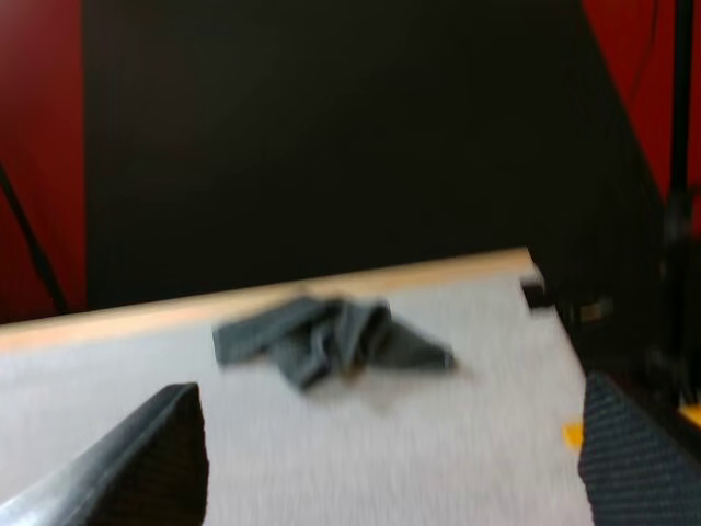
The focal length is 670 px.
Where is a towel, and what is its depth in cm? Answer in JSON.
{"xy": [314, 339], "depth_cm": 72.5}
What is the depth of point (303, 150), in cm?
128.5
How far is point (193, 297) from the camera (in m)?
1.448
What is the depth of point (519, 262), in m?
0.862
